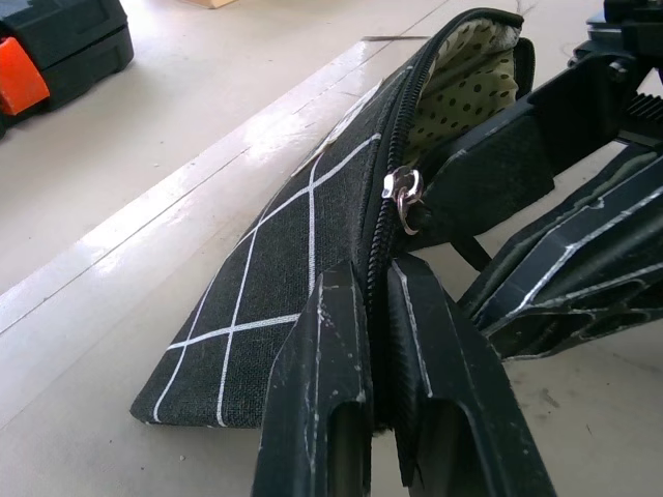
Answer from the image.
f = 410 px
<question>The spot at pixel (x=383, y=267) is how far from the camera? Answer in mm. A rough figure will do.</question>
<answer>85 mm.</answer>
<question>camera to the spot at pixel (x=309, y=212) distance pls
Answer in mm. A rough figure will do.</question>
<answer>123 mm.</answer>
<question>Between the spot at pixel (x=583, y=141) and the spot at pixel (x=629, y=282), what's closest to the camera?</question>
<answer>The spot at pixel (x=629, y=282).</answer>
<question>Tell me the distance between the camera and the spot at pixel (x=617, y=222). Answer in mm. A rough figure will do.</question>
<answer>71 mm.</answer>
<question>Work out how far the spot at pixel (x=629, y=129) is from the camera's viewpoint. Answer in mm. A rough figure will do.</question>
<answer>118 mm.</answer>
